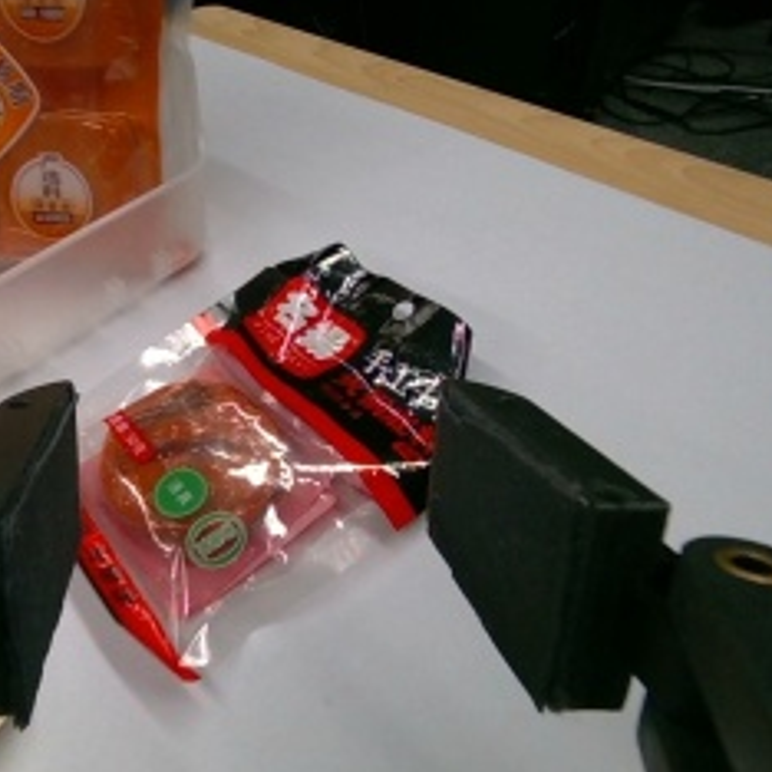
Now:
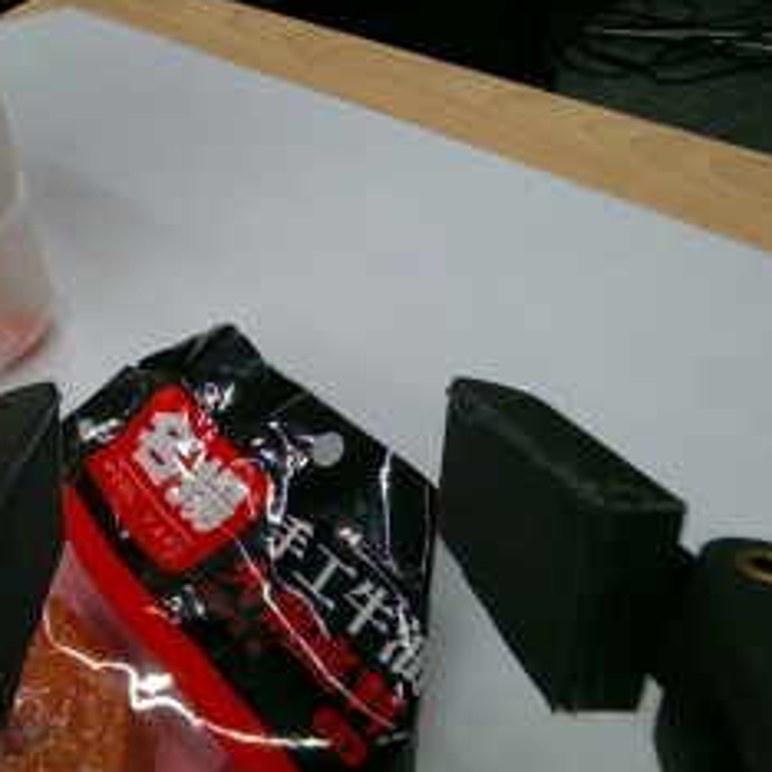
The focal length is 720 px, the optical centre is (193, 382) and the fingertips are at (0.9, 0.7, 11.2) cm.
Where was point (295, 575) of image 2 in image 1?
[381, 379]
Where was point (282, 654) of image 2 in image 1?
[373, 418]
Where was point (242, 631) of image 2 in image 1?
[348, 407]
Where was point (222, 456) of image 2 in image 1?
[333, 319]
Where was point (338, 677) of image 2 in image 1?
[410, 427]
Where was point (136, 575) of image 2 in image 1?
[280, 380]
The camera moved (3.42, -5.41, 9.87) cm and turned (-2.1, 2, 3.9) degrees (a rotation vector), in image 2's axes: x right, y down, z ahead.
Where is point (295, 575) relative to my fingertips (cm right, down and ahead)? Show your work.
In image 1: (381, 379)
Lens distortion: small
Corrected for the turn = (381, 379) rotated by (2.1, -2, -3.9) degrees = (353, 341)
Parallax in y = 341 − 575 = -234 px
Pixels from centre = 341 − 382 = -41 px
Depth = (focal length × move down − pixels from centre × move ahead) ÷ parallax = (720 × (-5.41) − (-41) × 9.87) ÷ (-234) = (-3895.2 − (-404.67)) ÷ (-234) = -3490.53 ÷ (-234) = 14.9 cm
Right of the camera = (x − centre x) × depth ÷ focal length = (295 − 193) × 14.9 ÷ 720 = 2.1 cm
Down from the camera = (y − centre y) × depth ÷ focal length = (575 − 382) × 14.9 ÷ 720 = 4.0 cm
From the fingertips = (right, down, depth) − fingertips = (2.1, 4.0, 14.9) − (0.9, 0.7, 11.2) = (1.2, 3.3, 3.7) cm
Between the fingers? no
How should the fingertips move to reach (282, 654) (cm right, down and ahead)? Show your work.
In image 1: (373, 418)
Lens distortion: small
Corrected for the turn = (373, 418) rotated by (2.1, -2, -3.9) degrees = (348, 380)
Parallax in y = 380 − 654 = -274 px
Pixels from centre = 380 − 382 = -2 px
Depth = (focal length × move down − pixels from centre × move ahead) ÷ parallax = (720 × (-5.41) − (-2) × 9.87) ÷ (-274) = (-3895.2 − (-19.74)) ÷ (-274) = -3875.46 ÷ (-274) = 14.1 cm
Right of the camera = (x − centre x) × depth ÷ focal length = (282 − 193) × 14.1 ÷ 720 = 1.7 cm
Down from the camera = (y − centre y) × depth ÷ focal length = (654 − 382) × 14.1 ÷ 720 = 5.3 cm
From the fingertips = (right, down, depth) − fingertips = (1.7, 5.3, 14.1) − (0.9, 0.7, 11.2) = (0.8, 4.6, 2.9) cm
Between the fingers? no
